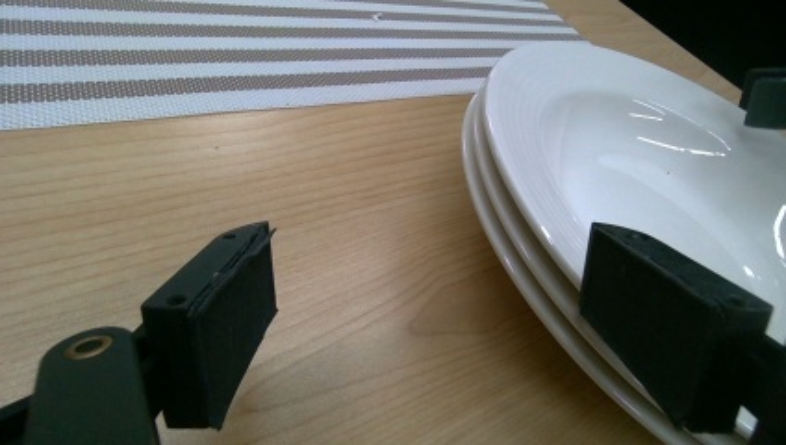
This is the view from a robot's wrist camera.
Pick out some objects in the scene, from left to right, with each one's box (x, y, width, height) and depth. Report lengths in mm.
striped placemat: [0, 0, 580, 130], 166 mm
white plate: [462, 106, 235, 337], 112 mm
white plate: [471, 91, 283, 352], 115 mm
white plate: [484, 43, 302, 300], 197 mm

